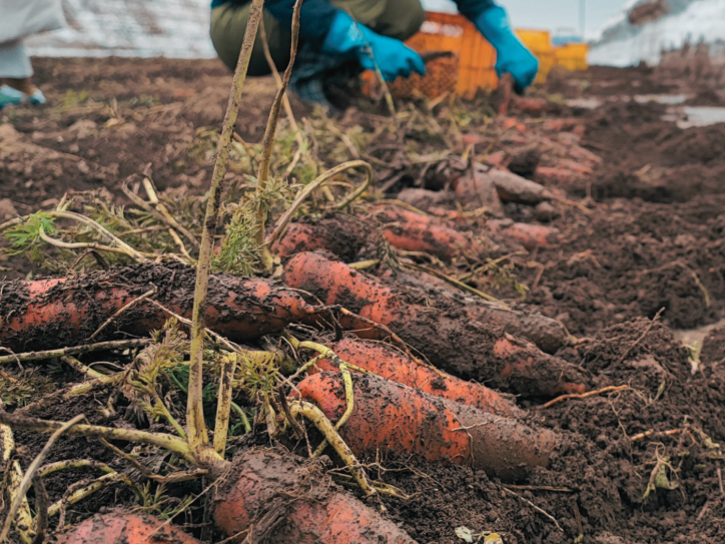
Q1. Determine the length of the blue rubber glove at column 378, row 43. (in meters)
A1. 0.27 m

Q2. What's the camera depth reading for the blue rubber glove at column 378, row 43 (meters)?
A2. 2.49 m

